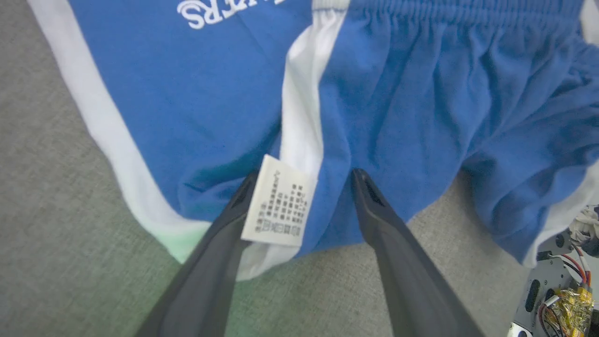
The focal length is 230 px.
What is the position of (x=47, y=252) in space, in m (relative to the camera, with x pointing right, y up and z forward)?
(-0.088, -0.033, 0.075)

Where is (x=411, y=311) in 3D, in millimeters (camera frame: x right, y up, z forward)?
(28, -37, 54)

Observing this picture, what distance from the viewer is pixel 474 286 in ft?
0.426

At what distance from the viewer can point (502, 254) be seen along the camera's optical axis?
0.457ft

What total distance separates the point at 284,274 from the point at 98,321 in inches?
2.70

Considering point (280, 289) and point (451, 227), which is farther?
point (451, 227)

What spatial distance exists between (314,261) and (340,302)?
0.88 inches

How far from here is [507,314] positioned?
0.140m

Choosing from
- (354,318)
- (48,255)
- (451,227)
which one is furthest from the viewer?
(451,227)

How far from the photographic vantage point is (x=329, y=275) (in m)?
0.102

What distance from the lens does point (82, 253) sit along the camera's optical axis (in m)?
0.080

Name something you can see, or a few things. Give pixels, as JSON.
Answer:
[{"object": "small white label", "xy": [281, 201]}]

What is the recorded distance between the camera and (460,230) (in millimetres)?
129

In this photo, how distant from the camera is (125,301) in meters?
0.080

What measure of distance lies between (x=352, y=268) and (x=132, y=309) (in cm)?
9.0

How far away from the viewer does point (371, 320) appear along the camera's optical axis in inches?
4.10

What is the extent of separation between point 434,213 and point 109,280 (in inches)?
5.97
